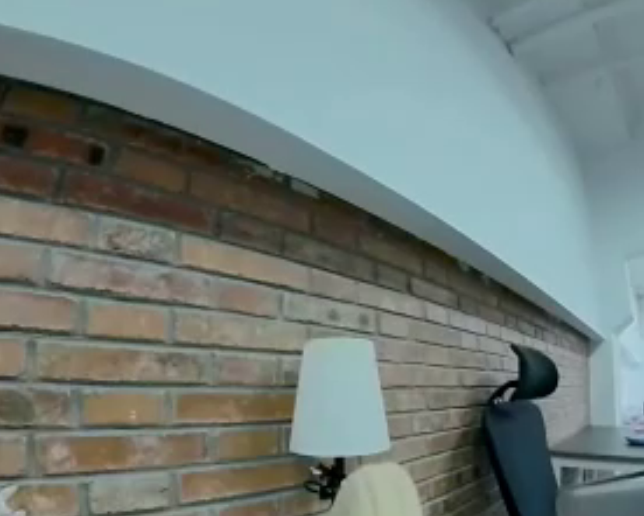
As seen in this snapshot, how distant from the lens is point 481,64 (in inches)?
52.34

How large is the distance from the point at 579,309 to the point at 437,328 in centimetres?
129.8

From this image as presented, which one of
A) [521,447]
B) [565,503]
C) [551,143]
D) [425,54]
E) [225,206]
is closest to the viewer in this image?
[565,503]

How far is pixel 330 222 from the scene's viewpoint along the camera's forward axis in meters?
0.758

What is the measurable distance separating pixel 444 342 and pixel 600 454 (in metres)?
1.036

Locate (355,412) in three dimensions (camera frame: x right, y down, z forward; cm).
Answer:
(4.6, 22.1, 47.3)

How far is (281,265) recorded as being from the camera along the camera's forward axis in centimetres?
65.2

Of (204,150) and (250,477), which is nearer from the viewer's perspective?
(250,477)

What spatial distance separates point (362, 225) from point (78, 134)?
1.860 feet

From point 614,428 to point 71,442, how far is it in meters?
2.698

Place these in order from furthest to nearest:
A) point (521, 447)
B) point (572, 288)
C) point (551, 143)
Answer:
point (551, 143) > point (572, 288) > point (521, 447)

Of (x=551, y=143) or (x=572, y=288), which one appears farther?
(x=551, y=143)

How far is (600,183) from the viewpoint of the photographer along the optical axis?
2601 millimetres

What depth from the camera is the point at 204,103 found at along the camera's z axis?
501 millimetres

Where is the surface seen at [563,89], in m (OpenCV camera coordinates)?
(1.696, -1.353, 2.280)

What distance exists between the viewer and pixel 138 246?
506 mm

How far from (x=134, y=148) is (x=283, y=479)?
23.08 inches

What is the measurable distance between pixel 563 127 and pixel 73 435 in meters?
3.264

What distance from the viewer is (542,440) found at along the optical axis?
3.210 feet

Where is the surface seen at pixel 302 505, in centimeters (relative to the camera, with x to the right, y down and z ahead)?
(-4.7, 42.7, 51.8)

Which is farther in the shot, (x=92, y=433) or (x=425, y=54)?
(x=425, y=54)

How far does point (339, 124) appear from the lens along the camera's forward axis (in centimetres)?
63.4

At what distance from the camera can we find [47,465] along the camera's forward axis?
33.7cm
